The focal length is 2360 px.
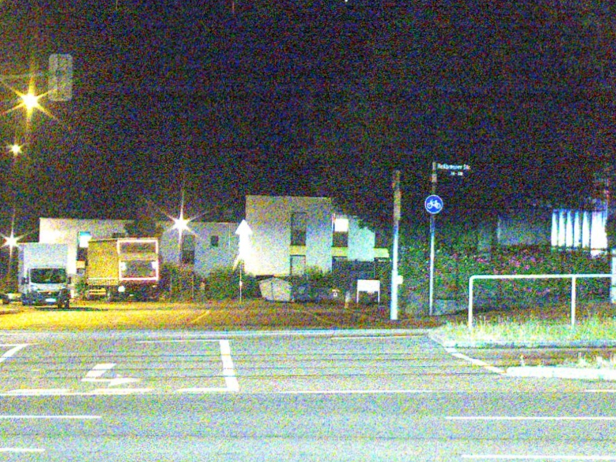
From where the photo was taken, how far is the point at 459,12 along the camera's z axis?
59.2 meters

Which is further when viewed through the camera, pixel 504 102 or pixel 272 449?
pixel 504 102

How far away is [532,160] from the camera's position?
58.0m

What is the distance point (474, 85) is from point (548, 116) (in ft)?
6.55

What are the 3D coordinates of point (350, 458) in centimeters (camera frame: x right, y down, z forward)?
(30, 162, 1696)

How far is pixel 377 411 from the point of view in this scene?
69.2 ft

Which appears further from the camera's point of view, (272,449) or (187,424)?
(187,424)

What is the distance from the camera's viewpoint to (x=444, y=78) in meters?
58.7

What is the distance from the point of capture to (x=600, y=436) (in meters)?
18.8

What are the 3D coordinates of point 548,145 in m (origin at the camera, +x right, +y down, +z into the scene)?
(5.90, -2.07, 57.86)

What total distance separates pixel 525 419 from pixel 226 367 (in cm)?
916

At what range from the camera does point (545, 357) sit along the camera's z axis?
3012cm

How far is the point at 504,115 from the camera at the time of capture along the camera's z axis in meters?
58.0

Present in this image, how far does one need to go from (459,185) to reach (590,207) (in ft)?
33.6

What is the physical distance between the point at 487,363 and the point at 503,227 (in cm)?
3228

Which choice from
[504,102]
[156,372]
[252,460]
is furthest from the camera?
[504,102]

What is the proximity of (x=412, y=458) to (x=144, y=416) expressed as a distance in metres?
4.28

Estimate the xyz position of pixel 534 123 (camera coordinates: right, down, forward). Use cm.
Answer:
(554, -261, 5770)

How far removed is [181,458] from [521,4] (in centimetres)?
4349

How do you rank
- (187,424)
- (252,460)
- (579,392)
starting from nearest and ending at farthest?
(252,460) < (187,424) < (579,392)

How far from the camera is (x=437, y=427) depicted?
761 inches

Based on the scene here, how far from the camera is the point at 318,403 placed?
72.5ft
